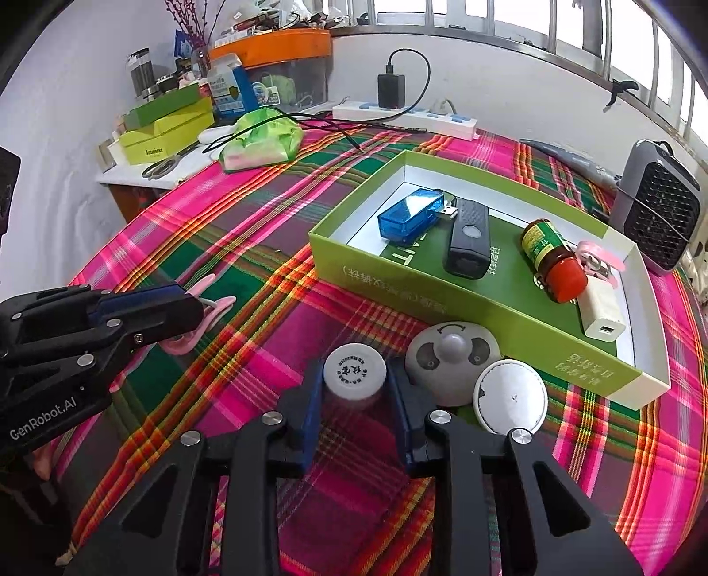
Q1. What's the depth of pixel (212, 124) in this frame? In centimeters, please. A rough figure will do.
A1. 44 cm

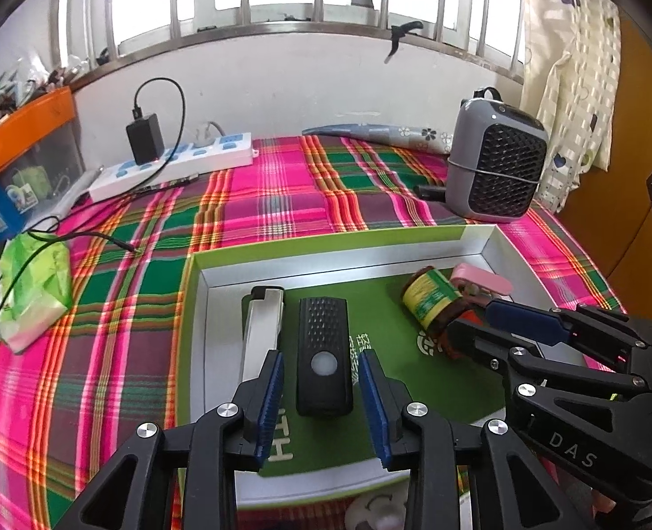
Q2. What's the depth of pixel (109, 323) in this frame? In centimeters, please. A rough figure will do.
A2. 16 cm

